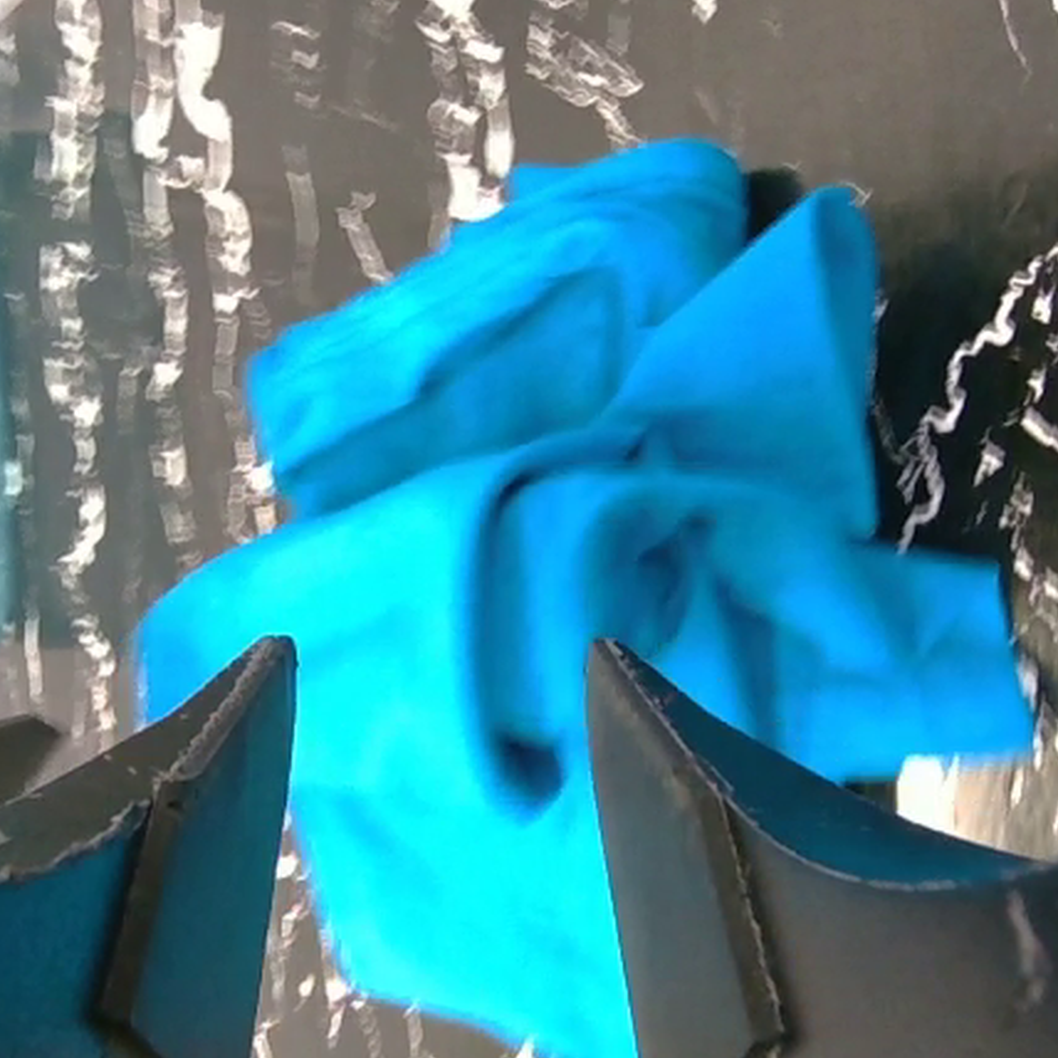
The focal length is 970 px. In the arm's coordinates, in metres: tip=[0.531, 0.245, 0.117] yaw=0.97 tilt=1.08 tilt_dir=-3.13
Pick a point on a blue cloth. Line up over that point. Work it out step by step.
Blue cloth: at (470, 525)
Spot straight below the gripper: (546, 640)
Gap right in the picture ≈ -0.011 m
Gap up in the picture ≈ 0.019 m
Picture right, in the arm's axes = (cos(yaw), sin(yaw)) = (cos(0.97), sin(0.97)) = (0.565, 0.825)
Picture up, in the arm's axes = (-sin(yaw), cos(yaw)) = (-0.825, 0.565)
Move = gap right × picture right + gap up × picture up = -0.011 × (0.565, 0.825) + 0.019 × (-0.825, 0.565) = (-0.022, 0.002) m
Target = tip + move = (0.531, 0.245) + (-0.022, 0.002) = (0.509, 0.247) m
Distance to move = √((-0.022)² + 0.002²) = 0.022 m
Lined up to begin with (within 0.02 m)? 0.022 ≥ 0.02, so no
